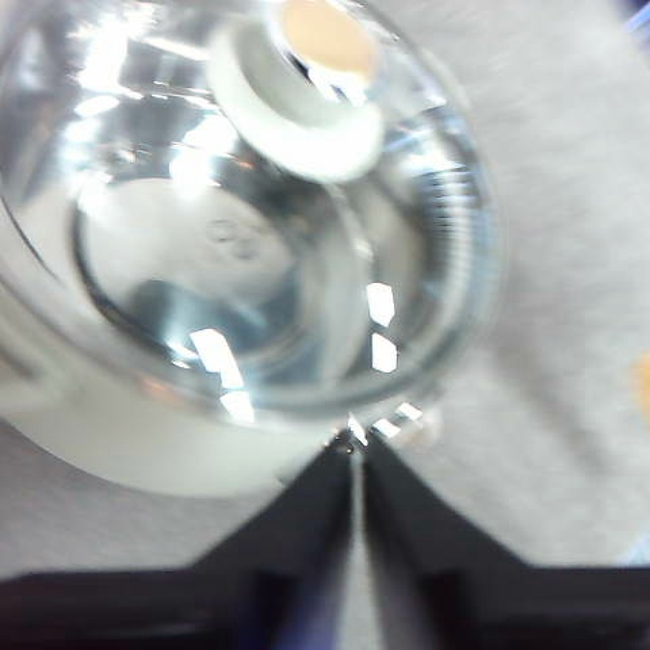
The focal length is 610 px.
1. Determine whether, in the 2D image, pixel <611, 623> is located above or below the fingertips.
Below.
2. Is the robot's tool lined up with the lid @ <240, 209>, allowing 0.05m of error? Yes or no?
No
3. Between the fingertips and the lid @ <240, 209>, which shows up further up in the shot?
The lid @ <240, 209>.
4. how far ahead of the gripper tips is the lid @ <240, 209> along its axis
27.1cm forward.
